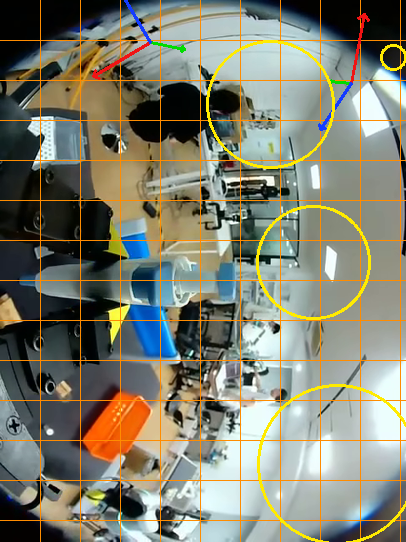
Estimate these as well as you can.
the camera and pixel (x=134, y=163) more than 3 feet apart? yes
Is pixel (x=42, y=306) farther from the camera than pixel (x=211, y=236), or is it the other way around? pixel (x=211, y=236)
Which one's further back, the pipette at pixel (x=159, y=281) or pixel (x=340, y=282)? pixel (x=340, y=282)
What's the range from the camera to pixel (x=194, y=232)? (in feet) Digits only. 9.9
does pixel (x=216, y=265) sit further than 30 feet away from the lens no
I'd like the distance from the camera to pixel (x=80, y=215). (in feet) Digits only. 0.2
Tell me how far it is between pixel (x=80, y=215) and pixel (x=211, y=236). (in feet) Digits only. 12.7
